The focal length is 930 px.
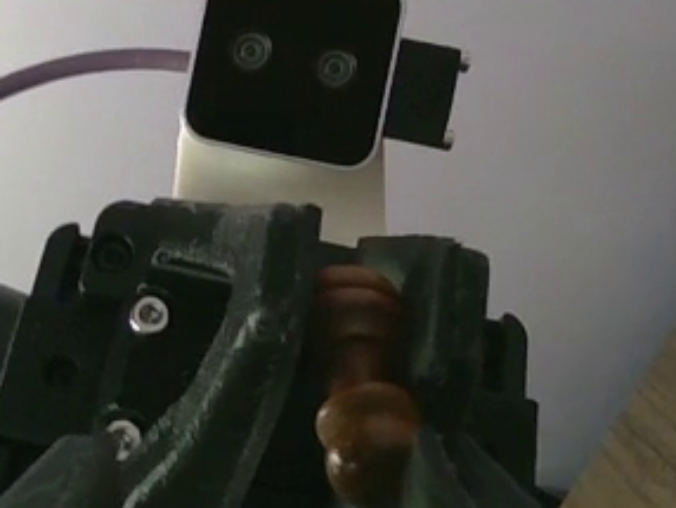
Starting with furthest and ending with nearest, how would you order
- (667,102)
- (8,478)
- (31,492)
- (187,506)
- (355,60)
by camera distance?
(667,102) → (355,60) → (8,478) → (187,506) → (31,492)

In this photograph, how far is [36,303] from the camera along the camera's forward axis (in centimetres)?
17.7

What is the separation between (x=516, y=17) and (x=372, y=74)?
0.494 metres

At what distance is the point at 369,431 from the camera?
0.324 ft

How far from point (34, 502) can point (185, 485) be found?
0.048 m

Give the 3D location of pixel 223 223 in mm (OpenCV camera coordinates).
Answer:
(-17, -5, 133)

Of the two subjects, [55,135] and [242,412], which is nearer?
[242,412]

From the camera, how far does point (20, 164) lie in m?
0.650

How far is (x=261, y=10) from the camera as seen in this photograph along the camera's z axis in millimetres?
190

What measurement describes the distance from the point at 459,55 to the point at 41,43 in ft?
1.620

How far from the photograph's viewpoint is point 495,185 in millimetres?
686

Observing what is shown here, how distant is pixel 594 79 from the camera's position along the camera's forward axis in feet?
2.207

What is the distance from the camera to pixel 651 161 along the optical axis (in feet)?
2.270

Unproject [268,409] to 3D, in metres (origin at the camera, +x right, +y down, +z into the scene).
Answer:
(-0.008, 0.018, 0.109)

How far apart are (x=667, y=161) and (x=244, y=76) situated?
56.6cm

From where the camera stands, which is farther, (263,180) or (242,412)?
(263,180)

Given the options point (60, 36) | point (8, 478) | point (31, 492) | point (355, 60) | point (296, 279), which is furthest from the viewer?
point (60, 36)

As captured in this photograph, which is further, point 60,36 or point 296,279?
point 60,36

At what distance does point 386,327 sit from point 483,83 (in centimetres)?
58.1

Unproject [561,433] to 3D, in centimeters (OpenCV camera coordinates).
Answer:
(16.8, 13.5, 73.9)

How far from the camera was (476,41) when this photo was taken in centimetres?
65.8

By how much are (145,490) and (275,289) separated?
44mm

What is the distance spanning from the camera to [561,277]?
70.8cm
